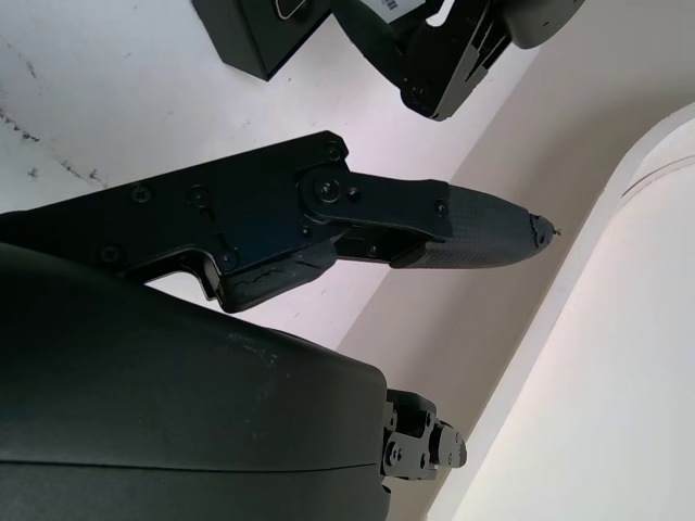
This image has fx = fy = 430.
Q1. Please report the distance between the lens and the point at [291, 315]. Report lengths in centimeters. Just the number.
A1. 52.1

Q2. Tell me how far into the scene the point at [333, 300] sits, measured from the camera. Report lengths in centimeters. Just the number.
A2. 61.6

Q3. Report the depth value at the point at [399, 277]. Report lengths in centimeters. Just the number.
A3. 83.2

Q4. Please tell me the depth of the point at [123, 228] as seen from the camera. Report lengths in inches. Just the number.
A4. 2.9

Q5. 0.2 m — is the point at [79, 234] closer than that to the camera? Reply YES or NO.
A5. YES

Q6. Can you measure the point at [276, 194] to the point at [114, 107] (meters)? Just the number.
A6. 0.183

